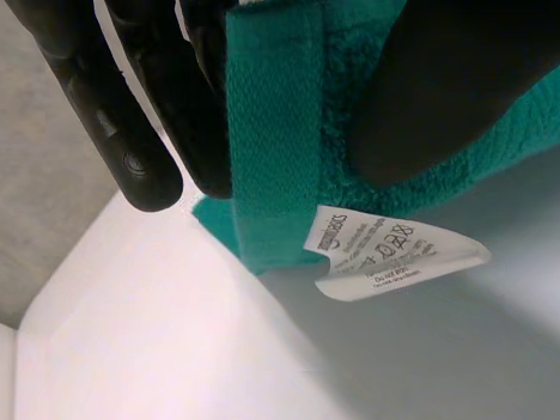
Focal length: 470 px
I want to know how far point <10, 110> is from the camera.
Approx. 0.601 meters.

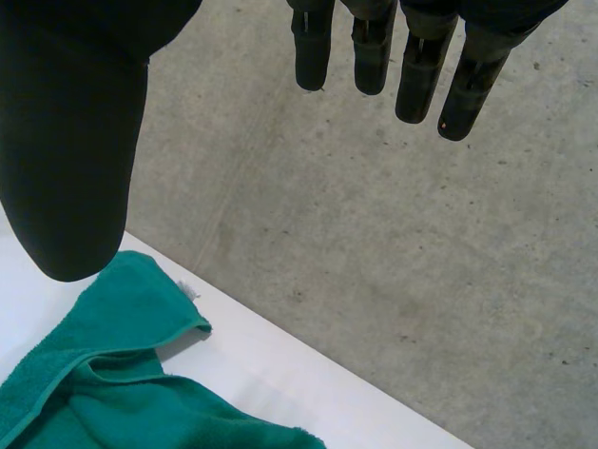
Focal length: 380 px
I want to know how far the towel at pixel <121, 388> is from the camera.
Approx. 0.356 meters.

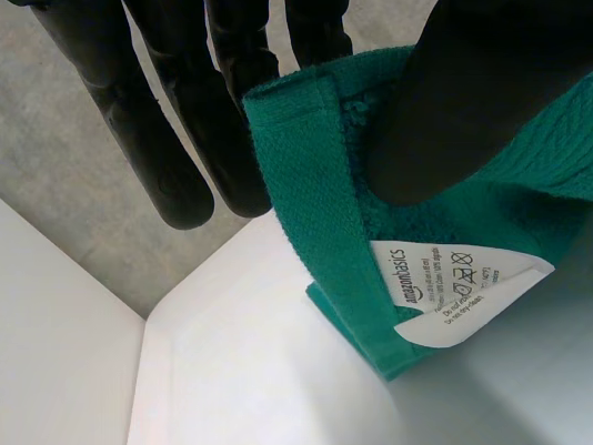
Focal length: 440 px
I want to know how far point <392, 32> is from the camera.
Approx. 0.710 meters.

